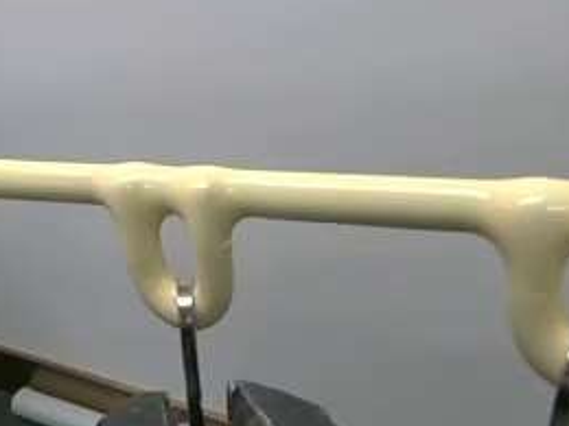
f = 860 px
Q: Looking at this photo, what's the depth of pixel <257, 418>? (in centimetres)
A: 8.8
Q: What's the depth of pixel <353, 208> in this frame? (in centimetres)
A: 9.4
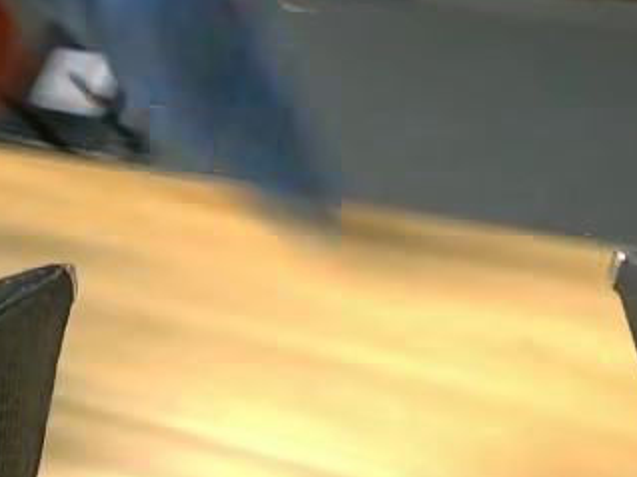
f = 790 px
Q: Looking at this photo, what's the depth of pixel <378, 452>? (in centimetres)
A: 29.2
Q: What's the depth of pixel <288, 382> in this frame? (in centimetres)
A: 31.0
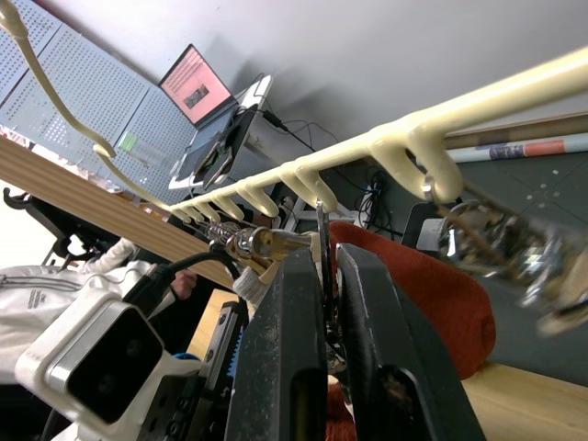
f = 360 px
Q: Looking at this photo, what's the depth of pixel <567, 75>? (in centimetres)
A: 6.6
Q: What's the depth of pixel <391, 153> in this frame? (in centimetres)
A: 8.6
